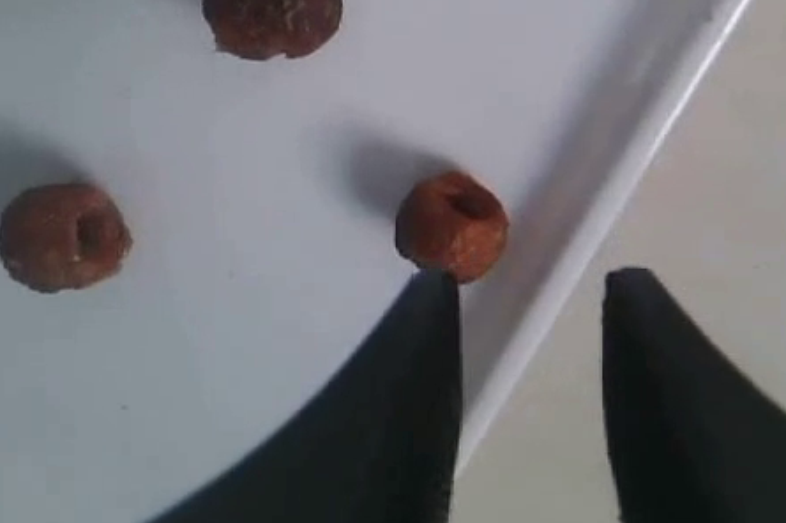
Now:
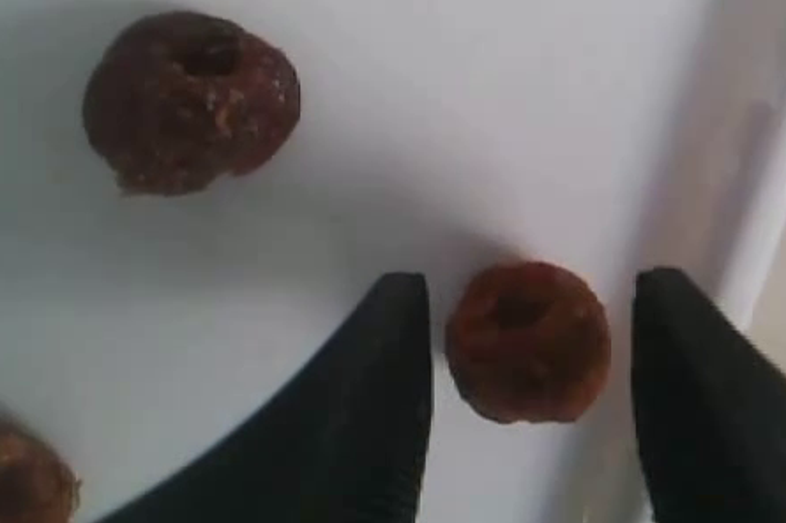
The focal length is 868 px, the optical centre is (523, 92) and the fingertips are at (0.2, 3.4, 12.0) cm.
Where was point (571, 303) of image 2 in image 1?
[488, 211]
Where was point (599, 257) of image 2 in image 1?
[515, 185]
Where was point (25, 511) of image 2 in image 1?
[96, 242]
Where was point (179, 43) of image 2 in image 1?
out of view
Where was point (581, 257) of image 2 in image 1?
[501, 182]
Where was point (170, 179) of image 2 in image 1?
[247, 47]
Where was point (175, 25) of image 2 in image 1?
out of view
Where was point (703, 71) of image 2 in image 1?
[605, 68]
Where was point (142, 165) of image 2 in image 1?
[233, 34]
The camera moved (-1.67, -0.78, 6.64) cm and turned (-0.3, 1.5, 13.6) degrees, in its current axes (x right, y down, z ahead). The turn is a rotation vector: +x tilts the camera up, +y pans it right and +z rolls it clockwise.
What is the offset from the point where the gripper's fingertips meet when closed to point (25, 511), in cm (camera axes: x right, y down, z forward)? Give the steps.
Same point in image 1: (96, 242)
Lens distortion: small
Without the rotation = (96, 242) rotated by (0.3, -1.5, -13.6) degrees = (116, 339)
Parallax in y = 339 - 511 = -172 px
Pixels from centre = 339 - 92 = 247 px
Depth = (focal length * move down - pixels from centre * move ahead) / parallax = (868 * (-0.78) - 247 * 6.64) / (-172) = (-677.04 - 1640.08) / (-172) = -2317.12 / (-172) = 13.5 cm
Right of the camera = (x - centre x) * depth / focal length = (25 - 523) * 13.5 / 868 = -7.7 cm
Down from the camera = (y - centre y) * depth / focal length = (511 - 92) * 13.5 / 868 = 6.5 cm
From the fingertips = (right, down, depth) - fingertips = (-7.7, 6.5, 13.5) - (0.2, 3.4, 12.0) = (-7.9, 3.1, 1.5) cm
Between the fingers? no
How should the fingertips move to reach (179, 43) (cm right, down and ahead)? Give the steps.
Same point in image 1: out of view, so can't triangulate
Depth ≈ 11.8 cm
Right of the camera = (x - centre x) * depth / focal length = (179 - 523) * 11.8 / 868 = -4.7 cm
Down from the camera = (y - centre y) * depth / focal length = (43 - 92) * 11.8 / 868 = -0.7 cm
From the fingertips = (right, down, depth) - fingertips = (-4.7, -0.7, 11.8) - (0.2, 3.4, 12.0) = (-4.9, -4.1, -0.2) cm
Between the fingers? no
